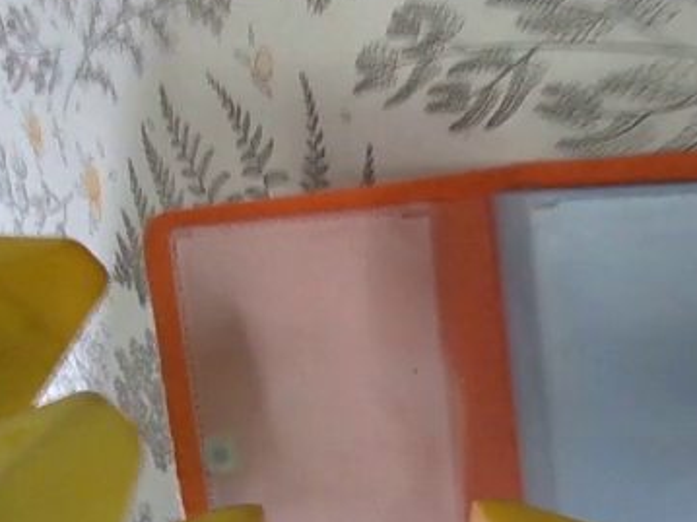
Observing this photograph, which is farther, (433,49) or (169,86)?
(169,86)

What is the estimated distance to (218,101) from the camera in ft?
0.701

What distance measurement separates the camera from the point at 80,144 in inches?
11.60

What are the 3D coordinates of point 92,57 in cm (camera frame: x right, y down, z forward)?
(-9.2, -7.3, 27.1)

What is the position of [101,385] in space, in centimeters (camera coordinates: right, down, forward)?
(-10.6, 5.3, 32.8)

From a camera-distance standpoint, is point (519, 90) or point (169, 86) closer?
point (519, 90)

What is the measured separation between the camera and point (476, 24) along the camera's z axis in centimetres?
14.2

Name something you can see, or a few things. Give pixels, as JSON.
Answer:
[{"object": "pinkish clear pocket", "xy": [319, 406]}]

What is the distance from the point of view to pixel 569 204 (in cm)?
12.9

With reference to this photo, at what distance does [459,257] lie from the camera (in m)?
0.137

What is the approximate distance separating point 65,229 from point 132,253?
0.065m

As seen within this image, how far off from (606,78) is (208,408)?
0.331 ft

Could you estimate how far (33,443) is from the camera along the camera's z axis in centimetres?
11.1

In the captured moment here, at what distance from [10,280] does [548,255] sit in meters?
0.123

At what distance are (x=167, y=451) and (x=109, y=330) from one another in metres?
0.056

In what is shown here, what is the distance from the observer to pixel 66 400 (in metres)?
0.120

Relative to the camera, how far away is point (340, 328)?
145 mm

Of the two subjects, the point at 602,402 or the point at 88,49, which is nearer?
the point at 602,402
